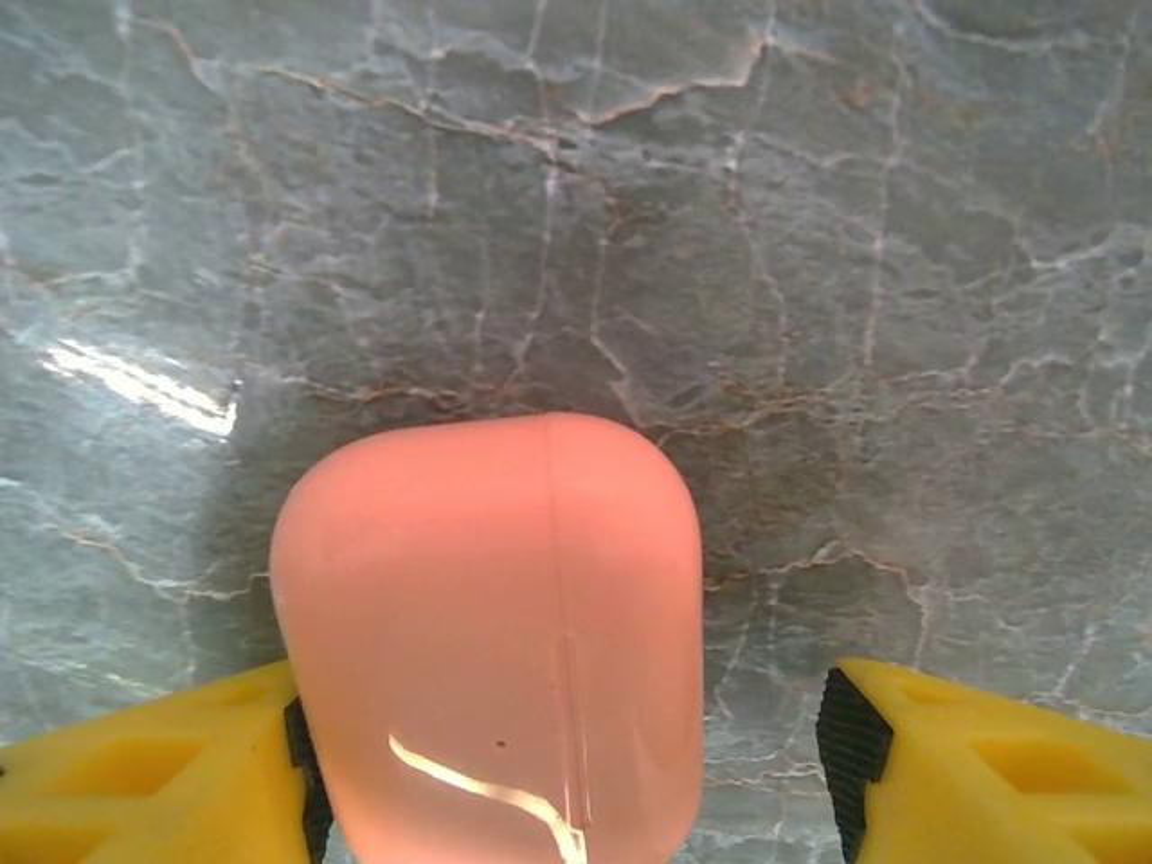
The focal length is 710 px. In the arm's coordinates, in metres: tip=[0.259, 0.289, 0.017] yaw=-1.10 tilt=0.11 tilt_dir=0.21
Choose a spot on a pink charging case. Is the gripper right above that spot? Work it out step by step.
Pink charging case: pixel (486, 614)
Going straight down, the gripper lands at: (586, 690)
Offset right in the picture ≈ -0.010 m
Offset up in the picture ≈ 0.025 m
Picture right, in the arm's axes = (cos(yaw), sin(yaw)) = (cos(-1.10), sin(-1.10)) = (0.454, -0.891)
Picture up, in the arm's axes = (-sin(yaw), cos(yaw)) = (0.891, 0.454)
Move = offset right · picture right + offset up · picture up = -0.010 · (0.454, -0.891) + 0.025 · (0.891, 0.454) = (0.018, 0.020) m
Target = tip + move = (0.259, 0.289) + (0.018, 0.020) = (0.277, 0.309) m
Distance to move = √(0.018² + 0.020²) = 0.027 m
Lined up (within 0.02 m)? 0.027 ≥ 0.02, so no
